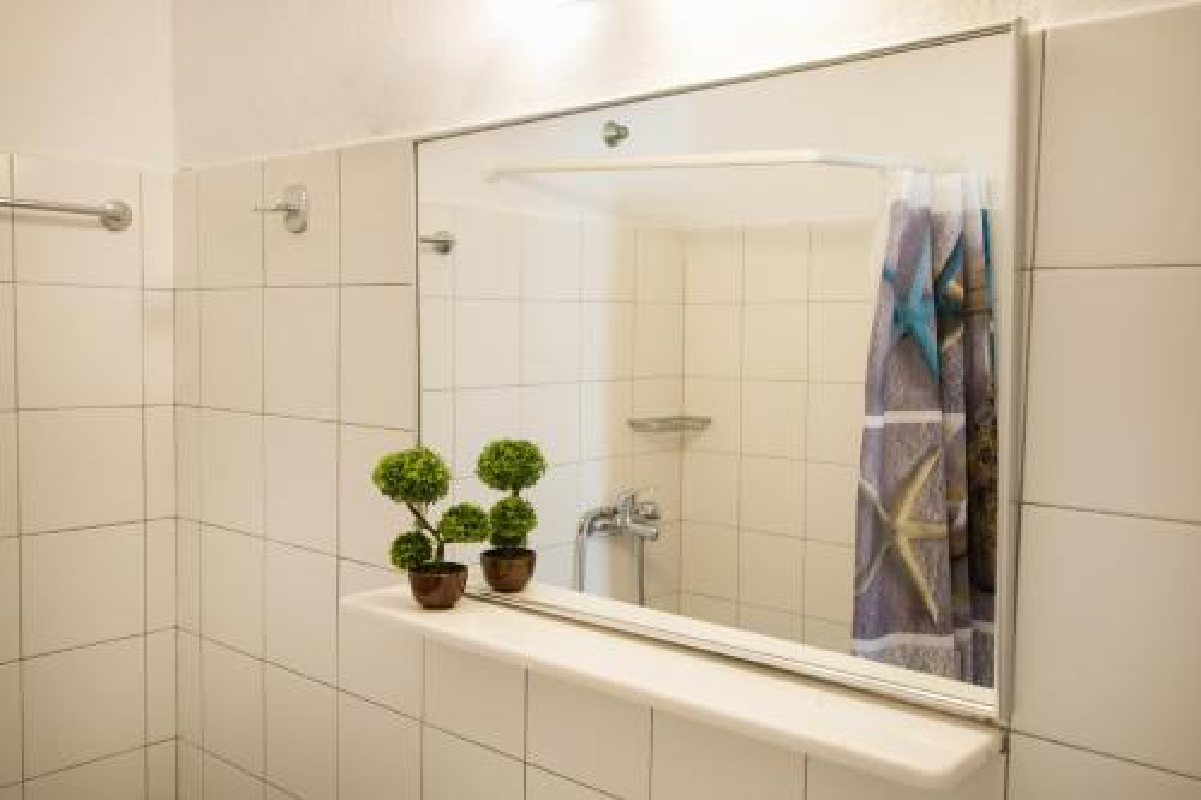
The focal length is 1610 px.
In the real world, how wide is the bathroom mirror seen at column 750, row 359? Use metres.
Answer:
0.64
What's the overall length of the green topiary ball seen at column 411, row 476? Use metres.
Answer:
0.07
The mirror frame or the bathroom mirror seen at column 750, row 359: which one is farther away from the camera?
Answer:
bathroom mirror
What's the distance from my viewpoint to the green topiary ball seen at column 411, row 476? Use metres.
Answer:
1.53
